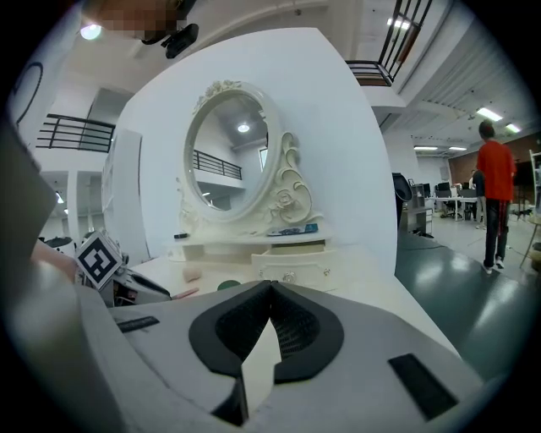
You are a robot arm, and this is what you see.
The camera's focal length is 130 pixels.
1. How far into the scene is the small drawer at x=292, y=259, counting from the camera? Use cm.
Around 22.1 cm.
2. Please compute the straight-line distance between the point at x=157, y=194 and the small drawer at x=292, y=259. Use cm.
Around 92.8 cm.
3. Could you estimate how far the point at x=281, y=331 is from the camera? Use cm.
Around 8.1 cm.
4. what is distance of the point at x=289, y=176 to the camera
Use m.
Around 0.405 m.
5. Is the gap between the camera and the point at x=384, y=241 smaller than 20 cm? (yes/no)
No.
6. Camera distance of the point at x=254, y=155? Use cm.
Around 48.6 cm.
